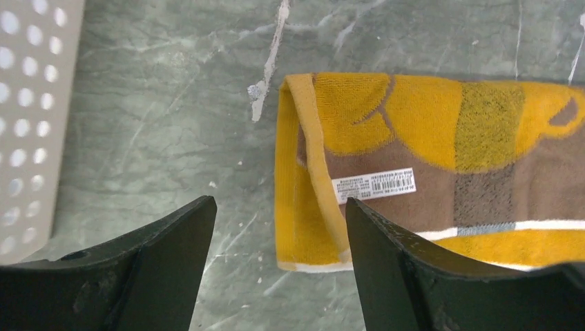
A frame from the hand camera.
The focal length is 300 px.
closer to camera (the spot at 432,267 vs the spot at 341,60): spot at 432,267
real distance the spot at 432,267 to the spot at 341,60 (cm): 16.5
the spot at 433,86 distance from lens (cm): 19.8
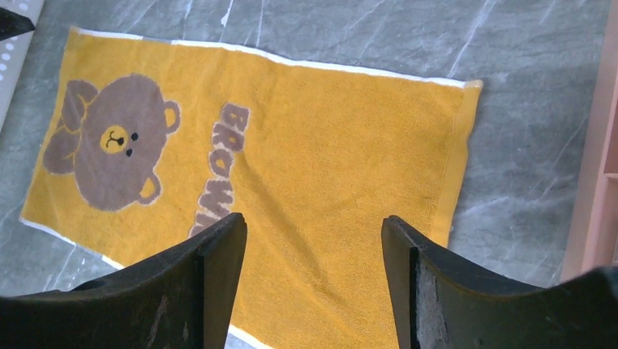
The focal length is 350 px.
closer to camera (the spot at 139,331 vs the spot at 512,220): spot at 139,331
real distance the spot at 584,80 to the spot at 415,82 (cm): 11.4
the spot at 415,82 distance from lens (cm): 27.9
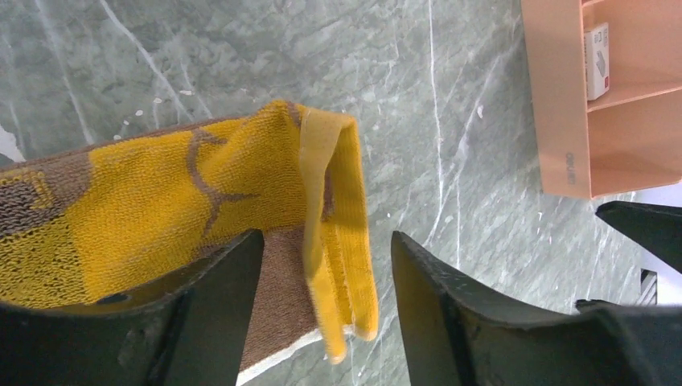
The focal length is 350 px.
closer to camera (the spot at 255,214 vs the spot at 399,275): spot at 399,275
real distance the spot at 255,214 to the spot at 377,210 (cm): 9.4
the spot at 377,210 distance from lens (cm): 22.3
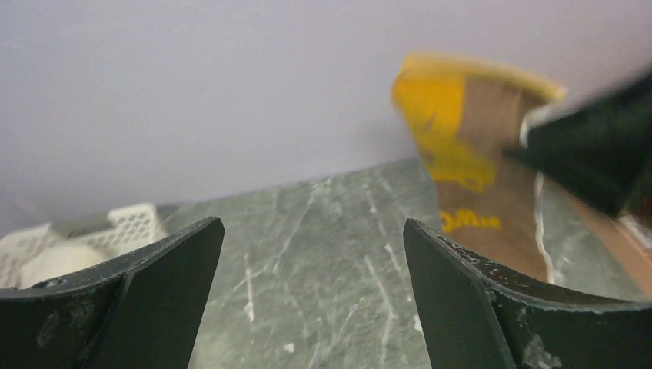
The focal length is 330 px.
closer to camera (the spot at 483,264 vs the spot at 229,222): spot at 483,264
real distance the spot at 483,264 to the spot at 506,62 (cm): 53.0
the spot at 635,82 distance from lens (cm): 17.8
